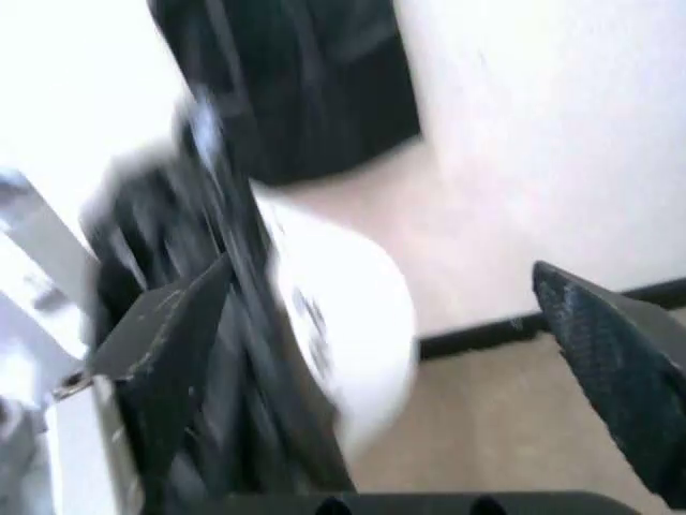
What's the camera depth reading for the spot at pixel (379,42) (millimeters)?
417 millimetres
